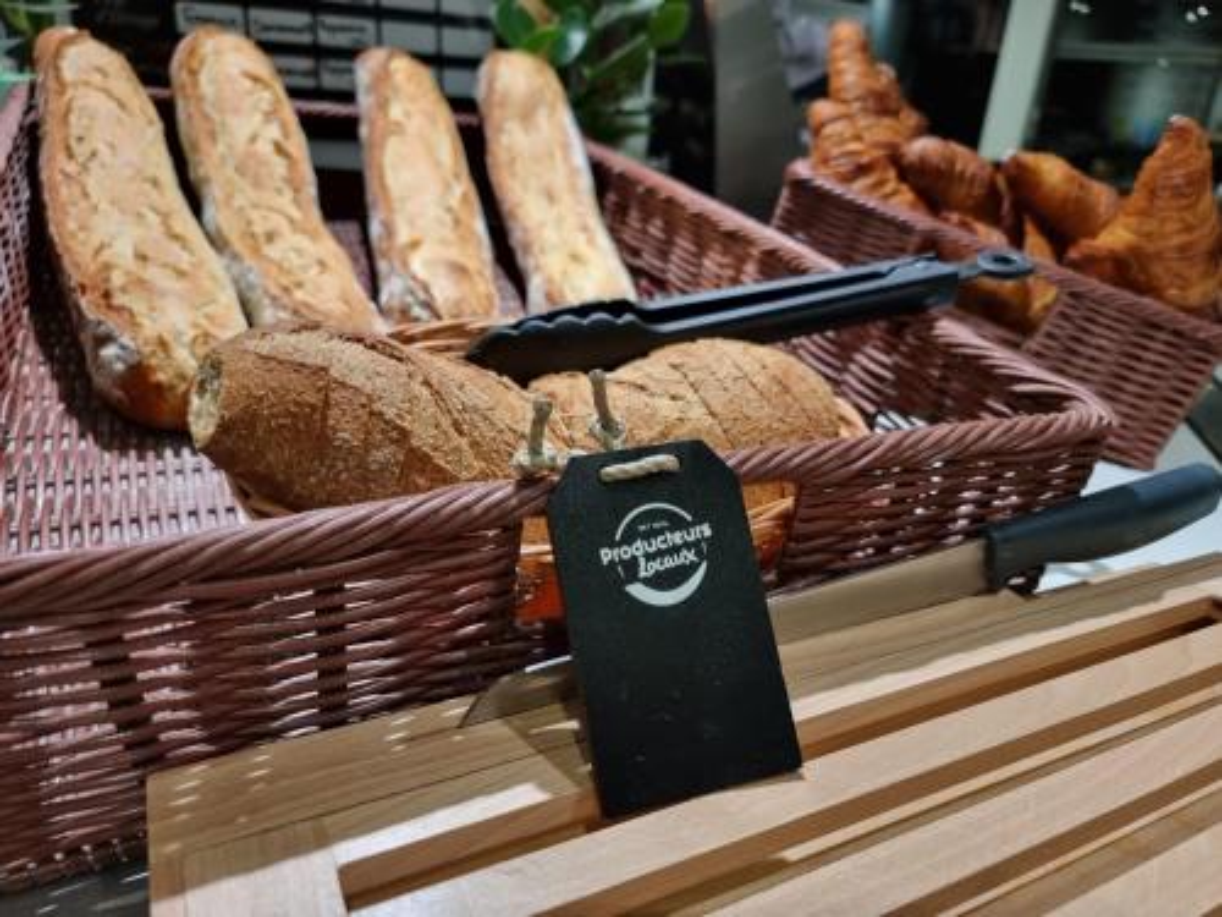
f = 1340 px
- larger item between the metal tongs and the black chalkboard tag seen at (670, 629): The metal tongs
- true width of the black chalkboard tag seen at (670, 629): 6.5 centimeters
